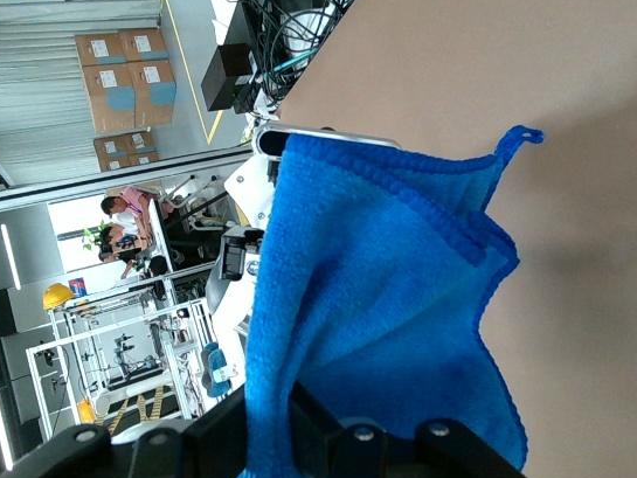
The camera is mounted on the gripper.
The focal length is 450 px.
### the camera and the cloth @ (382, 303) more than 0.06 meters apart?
yes

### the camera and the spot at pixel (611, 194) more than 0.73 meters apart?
no

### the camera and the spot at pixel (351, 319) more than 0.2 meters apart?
no

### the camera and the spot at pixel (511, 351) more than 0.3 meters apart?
yes

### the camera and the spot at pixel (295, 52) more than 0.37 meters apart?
yes

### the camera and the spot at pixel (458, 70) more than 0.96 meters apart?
no

